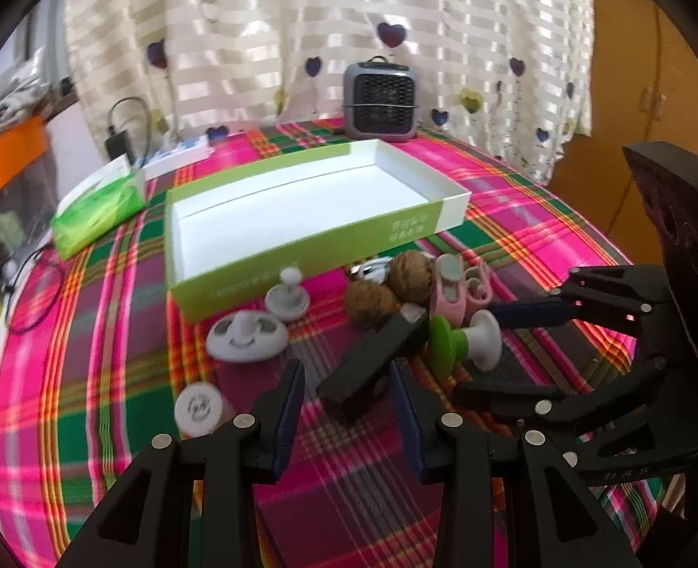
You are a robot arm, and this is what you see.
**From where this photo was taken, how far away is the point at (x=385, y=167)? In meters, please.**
About 0.311 meters.

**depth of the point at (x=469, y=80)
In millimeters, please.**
About 540 millimeters.

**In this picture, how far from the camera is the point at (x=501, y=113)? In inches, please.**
About 26.1 inches.

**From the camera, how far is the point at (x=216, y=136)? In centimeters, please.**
About 45.1 centimeters.

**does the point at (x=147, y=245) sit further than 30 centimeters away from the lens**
No.

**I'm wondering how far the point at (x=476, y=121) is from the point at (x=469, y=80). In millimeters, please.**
About 122 millimeters.

